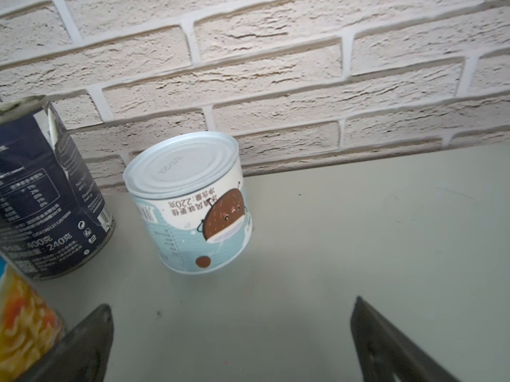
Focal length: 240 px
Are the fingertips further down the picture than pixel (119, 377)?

No.

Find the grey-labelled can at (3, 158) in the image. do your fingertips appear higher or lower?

Lower.

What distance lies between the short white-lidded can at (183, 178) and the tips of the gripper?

7.4 cm.

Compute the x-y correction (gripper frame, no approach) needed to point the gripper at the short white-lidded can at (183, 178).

2.8 cm left, 2.3 cm up.

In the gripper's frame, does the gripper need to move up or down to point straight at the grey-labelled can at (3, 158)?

Up.

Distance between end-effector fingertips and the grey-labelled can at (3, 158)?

15.2 cm.

